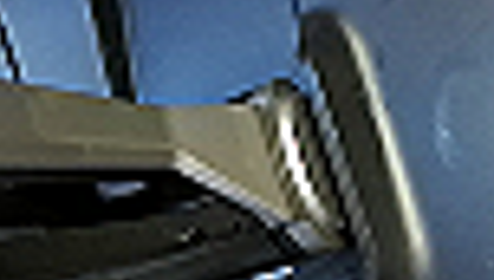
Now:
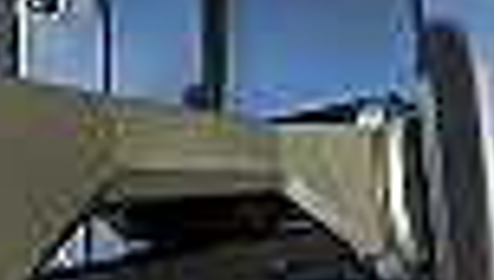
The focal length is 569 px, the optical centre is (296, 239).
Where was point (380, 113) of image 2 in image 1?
[269, 95]
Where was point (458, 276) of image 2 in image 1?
[374, 236]
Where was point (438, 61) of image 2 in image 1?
[317, 42]
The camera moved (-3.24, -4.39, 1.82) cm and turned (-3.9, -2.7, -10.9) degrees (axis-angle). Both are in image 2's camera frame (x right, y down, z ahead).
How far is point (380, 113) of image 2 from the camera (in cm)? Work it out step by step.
Same point in image 1: (269, 95)
Lens distortion: small
Corrected for the turn = (269, 95) rotated by (3.9, 2.7, 10.9) degrees = (327, 53)
Disparity in y = 53 - 113 = -60 px
Pixels from centre = 53 - 239 = -186 px
Depth = (focal length × move down - pixels from centre × move ahead) / disparity = (569 × (-4.39) - (-186) × 1.82) / (-60) = (-2497.91 - (-338.52)) / (-60) = -2159.39 / (-60) = 36.0 cm
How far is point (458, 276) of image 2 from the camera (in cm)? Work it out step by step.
Same point in image 1: (374, 236)
Lens distortion: small
Corrected for the turn = (374, 236) rotated by (3.9, 2.7, 10.9) degrees = (404, 215)
Disparity in y = 215 - 276 = -61 px
Pixels from centre = 215 - 239 = -24 px
Depth = (focal length × move down - pixels from centre × move ahead) / disparity = (569 × (-4.39) - (-24) × 1.82) / (-61) = (-2497.91 - (-43.68)) / (-61) = -2454.23 / (-61) = 40.2 cm
